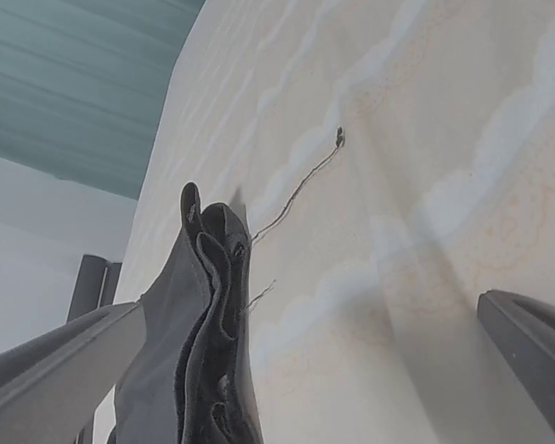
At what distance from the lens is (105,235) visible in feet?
7.508

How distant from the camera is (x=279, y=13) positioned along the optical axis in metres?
0.278

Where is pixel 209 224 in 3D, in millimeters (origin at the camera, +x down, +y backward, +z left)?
(2, -233, 43)

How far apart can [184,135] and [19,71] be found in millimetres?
1784

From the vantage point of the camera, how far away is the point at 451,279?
3.70 inches

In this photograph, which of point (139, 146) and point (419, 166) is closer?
point (419, 166)

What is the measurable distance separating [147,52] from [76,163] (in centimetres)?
97.0

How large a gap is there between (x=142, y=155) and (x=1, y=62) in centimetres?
98.1

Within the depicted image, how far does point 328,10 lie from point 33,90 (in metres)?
2.163

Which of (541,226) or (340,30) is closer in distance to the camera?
(541,226)

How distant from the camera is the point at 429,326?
0.319 feet

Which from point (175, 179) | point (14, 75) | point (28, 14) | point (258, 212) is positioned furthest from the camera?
point (14, 75)

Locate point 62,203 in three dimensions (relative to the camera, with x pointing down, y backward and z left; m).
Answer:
(-0.063, -2.211, 1.381)

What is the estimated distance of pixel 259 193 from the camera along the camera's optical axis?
21.7 cm

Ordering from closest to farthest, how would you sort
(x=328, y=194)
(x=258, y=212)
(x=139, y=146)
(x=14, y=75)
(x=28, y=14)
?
(x=328, y=194) < (x=258, y=212) < (x=28, y=14) < (x=14, y=75) < (x=139, y=146)

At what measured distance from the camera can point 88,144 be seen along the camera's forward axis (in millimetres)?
2079

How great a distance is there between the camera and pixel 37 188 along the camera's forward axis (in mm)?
2153

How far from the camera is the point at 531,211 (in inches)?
2.99

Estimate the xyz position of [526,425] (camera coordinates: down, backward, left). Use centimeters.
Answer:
(5.0, -7.1, -5.5)

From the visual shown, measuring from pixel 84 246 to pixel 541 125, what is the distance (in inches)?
97.07

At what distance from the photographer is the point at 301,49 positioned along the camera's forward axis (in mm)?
214

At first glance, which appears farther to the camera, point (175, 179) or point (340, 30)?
point (175, 179)

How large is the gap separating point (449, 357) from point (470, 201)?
4.1 centimetres
